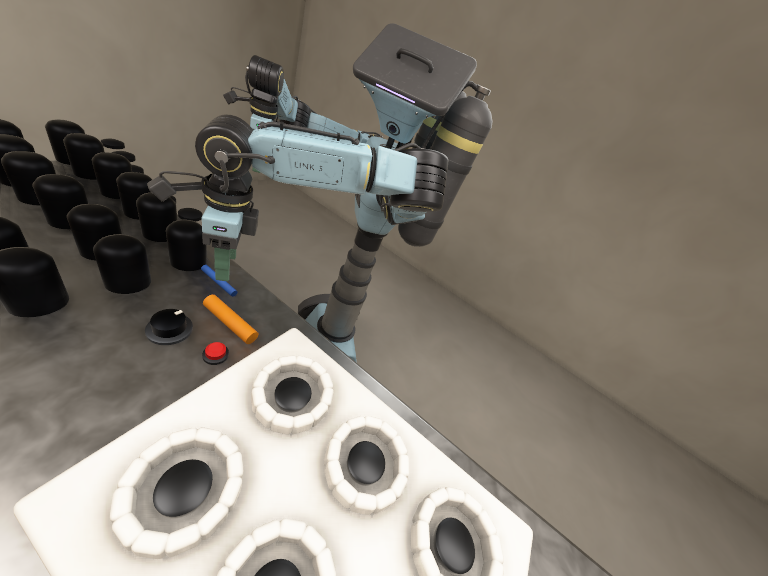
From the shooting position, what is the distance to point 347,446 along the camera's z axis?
21.99 inches

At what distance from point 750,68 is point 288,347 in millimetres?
2521

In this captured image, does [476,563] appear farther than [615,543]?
No

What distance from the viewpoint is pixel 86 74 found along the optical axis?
5.733ft

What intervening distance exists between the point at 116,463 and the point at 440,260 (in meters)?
2.56

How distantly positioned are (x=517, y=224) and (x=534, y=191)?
10.33 inches

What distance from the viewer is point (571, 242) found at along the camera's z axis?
7.053 ft

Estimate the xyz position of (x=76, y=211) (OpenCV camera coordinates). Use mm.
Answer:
(-716, -178, 682)

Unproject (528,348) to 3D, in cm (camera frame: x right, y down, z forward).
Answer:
(126.6, 53.0, 256.5)

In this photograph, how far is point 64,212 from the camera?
75.6cm

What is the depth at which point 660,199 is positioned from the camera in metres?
1.81

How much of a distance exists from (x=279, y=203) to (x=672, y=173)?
119.97 inches

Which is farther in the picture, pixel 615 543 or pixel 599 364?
pixel 599 364

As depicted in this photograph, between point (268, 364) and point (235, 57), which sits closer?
point (268, 364)

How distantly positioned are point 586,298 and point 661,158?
99.0cm

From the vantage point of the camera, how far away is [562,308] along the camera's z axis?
2.35m

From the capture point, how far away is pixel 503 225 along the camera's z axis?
92.61 inches

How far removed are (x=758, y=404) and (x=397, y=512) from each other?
2869 mm

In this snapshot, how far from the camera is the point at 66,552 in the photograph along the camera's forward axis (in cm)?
35.6

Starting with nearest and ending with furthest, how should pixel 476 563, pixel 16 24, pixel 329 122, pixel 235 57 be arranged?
1. pixel 476 563
2. pixel 329 122
3. pixel 16 24
4. pixel 235 57

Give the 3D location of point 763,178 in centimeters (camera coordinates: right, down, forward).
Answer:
(203.8, -58.8, 157.2)

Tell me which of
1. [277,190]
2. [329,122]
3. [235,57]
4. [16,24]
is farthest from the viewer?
[277,190]

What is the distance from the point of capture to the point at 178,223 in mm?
770
